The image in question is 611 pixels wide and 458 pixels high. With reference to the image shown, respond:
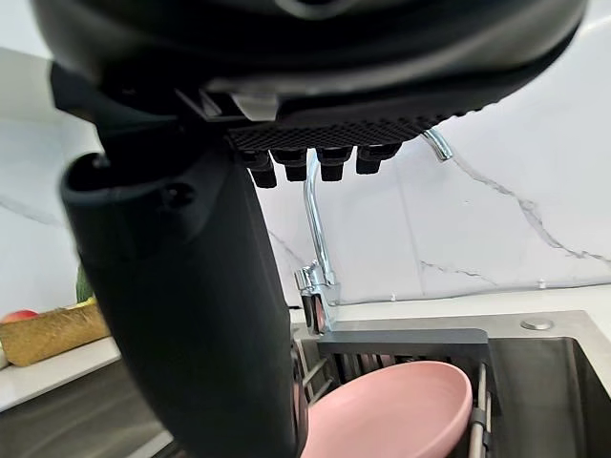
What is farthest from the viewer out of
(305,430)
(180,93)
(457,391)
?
(457,391)

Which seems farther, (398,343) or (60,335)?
(60,335)

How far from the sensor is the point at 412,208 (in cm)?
48.8

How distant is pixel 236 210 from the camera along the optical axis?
60mm

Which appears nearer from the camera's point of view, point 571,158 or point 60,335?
point 571,158

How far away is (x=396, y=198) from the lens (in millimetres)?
499

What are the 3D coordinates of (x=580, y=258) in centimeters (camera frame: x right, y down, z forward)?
(36.3, 3.1, 38.3)

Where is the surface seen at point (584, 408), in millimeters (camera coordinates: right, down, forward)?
(233, 148, 238)

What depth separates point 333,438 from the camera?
31.4 cm

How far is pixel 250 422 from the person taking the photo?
0.067 m

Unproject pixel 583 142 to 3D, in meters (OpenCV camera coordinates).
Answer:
(0.355, -0.120, 0.368)

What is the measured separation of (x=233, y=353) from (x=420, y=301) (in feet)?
1.627

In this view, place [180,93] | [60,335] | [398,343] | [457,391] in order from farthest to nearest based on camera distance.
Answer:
[60,335] > [398,343] > [457,391] > [180,93]

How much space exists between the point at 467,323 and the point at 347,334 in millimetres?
164

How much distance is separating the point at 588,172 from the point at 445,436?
0.382 m

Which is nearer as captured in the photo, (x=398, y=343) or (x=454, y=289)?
(x=398, y=343)

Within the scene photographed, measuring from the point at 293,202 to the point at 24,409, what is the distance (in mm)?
577

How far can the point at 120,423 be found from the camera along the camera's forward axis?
0.563 m

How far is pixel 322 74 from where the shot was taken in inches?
1.91

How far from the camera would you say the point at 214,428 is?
6.4 cm

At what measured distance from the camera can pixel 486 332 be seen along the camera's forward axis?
32.6 centimetres

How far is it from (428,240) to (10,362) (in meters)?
0.978

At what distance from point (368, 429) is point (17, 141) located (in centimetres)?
128.2
